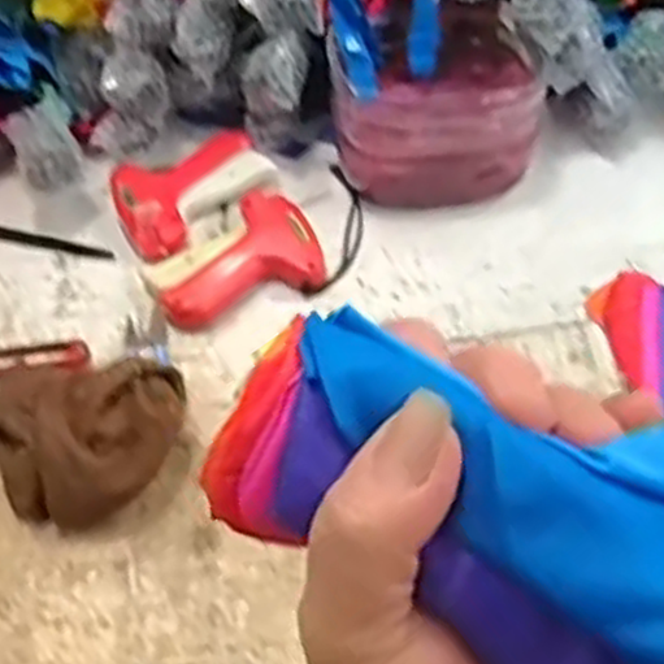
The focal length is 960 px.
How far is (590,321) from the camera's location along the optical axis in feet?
1.924

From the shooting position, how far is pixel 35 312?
69.0cm

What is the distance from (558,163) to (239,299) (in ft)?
0.913

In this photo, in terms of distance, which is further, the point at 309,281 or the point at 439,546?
the point at 309,281

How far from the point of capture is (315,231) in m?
0.697

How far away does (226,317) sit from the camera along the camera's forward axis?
67.0 cm

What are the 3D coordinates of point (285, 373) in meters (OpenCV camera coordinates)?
(-0.010, 0.009, 0.212)

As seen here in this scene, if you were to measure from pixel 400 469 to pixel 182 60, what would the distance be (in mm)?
616

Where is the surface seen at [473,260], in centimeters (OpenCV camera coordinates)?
(10.3, -5.2, 68.9)

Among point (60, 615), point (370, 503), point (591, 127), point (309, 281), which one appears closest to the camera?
point (370, 503)

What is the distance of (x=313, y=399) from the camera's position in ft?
0.689

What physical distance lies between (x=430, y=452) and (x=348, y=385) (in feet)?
0.076

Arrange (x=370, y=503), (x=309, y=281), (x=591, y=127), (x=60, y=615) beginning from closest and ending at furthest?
(x=370, y=503) < (x=60, y=615) < (x=309, y=281) < (x=591, y=127)

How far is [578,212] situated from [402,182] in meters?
0.136

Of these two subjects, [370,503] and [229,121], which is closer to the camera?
[370,503]

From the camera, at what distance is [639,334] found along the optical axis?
1.842 feet

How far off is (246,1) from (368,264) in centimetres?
22.1

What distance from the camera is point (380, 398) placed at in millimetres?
211

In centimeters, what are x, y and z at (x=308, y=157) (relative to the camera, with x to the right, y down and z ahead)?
(-1.9, -14.6, 79.4)

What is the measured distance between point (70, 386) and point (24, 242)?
19.3cm

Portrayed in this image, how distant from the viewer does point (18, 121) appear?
732 mm

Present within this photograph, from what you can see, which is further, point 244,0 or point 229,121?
point 229,121

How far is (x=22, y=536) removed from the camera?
0.566 metres
